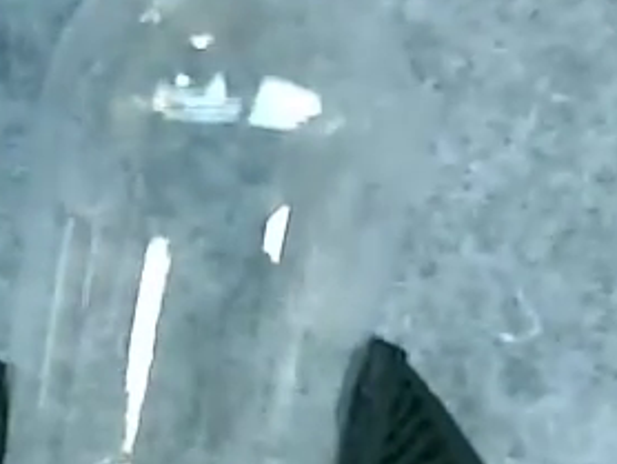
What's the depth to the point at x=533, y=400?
Around 14.9 cm.
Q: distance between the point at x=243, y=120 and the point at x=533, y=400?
Around 6.2 cm.
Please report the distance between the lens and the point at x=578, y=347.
Around 14.5 cm.
